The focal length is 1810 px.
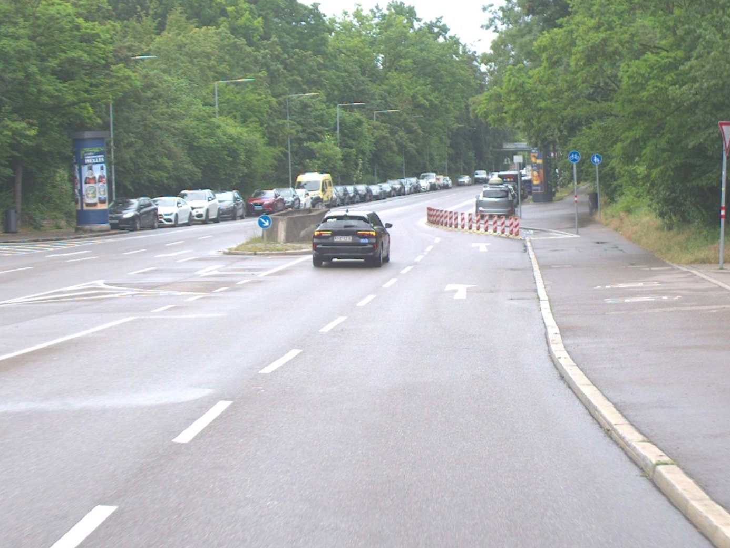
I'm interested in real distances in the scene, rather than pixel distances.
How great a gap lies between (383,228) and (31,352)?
24.2 meters

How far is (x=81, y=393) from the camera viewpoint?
658 inches

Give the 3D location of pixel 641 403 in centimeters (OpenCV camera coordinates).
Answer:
(232, 108, 1514)

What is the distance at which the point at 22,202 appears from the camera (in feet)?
244

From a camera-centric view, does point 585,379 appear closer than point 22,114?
Yes

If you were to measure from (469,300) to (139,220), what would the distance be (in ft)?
162

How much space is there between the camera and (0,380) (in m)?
17.8

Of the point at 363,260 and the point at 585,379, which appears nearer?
the point at 585,379

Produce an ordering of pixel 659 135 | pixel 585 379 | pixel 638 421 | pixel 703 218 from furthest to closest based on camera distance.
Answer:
pixel 703 218
pixel 659 135
pixel 585 379
pixel 638 421

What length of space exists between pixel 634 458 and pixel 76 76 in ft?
214

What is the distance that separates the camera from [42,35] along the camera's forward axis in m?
75.9

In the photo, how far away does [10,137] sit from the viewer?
72012 mm

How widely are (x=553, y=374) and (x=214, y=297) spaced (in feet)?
47.7

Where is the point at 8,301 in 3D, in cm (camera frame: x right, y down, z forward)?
(-615, 48, 3124)

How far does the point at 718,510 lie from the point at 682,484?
42.3 inches

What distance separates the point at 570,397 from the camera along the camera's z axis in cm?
1685

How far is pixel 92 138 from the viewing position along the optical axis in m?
75.1

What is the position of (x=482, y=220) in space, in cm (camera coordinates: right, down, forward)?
(459, -210, 7089)

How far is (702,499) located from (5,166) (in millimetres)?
64905

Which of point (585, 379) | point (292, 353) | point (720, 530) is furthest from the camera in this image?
point (292, 353)

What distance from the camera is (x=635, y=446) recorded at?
521 inches

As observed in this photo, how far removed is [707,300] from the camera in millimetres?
28842

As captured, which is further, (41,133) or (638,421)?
(41,133)
